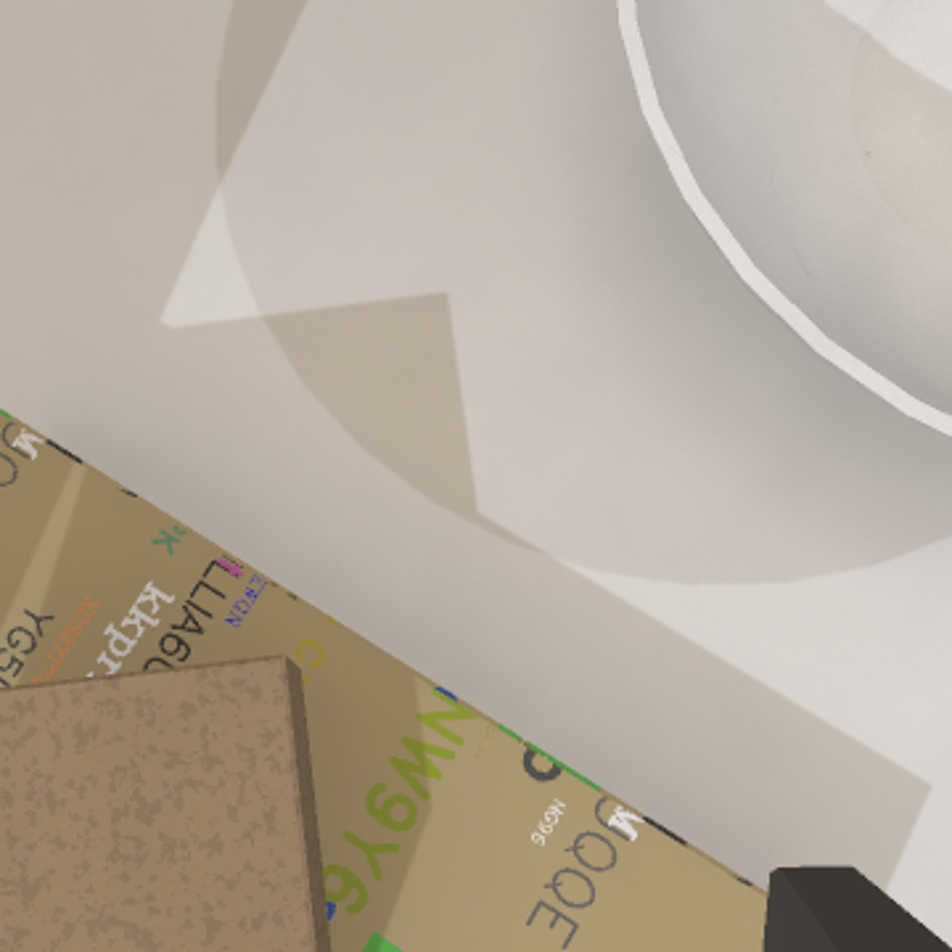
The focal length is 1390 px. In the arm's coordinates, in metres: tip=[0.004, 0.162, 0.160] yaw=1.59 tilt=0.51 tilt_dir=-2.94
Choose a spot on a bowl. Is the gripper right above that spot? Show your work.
Bowl: at (929, 202)
Spot straight below the gripper: (344, 860)
Gap right in the image ~ 0.123 m
Gap up in the image ~ 0.128 m
Image right, in the arm's axes = (cos(yaw), sin(yaw)) = (cos(1.59), sin(1.59)) = (-0.019, 1.000)
Image up, in the arm's axes = (-sin(yaw), cos(yaw)) = (-1.000, -0.019)
Move = gap right * image right + gap up * image up = 0.123 * (-0.019, 1.000) + 0.128 * (-1.000, -0.019) = (-0.130, 0.121) m
New position = tip + move = (0.004, 0.162) + (-0.130, 0.121) = (-0.126, 0.283) m
Distance to move = sqrt((-0.130)**2 + 0.121**2) = 0.178 m
Lined up (within 0.02 m)? 0.178 >= 0.02, so no
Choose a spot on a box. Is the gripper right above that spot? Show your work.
Box: at (141, 813)
Spot straight below the gripper: (344, 860)
Gap right in the image ~ -0.030 m
Gap up in the image ~ 0.010 m
Image right, in the arm's axes = (cos(yaw), sin(yaw)) = (cos(1.59), sin(1.59)) = (-0.019, 1.000)
Image up, in the arm's axes = (-sin(yaw), cos(yaw)) = (-1.000, -0.019)
Move = gap right * image right + gap up * image up = -0.030 * (-0.019, 1.000) + 0.010 * (-1.000, -0.019) = (-0.009, -0.030) m
New position = tip + move = (0.004, 0.162) + (-0.009, -0.030) = (-0.005, 0.132) m
Distance to move = sqrt((-0.009)**2 + (-0.030)**2) = 0.031 m
Lined up (within 0.02 m)? 0.031 >= 0.02, so no
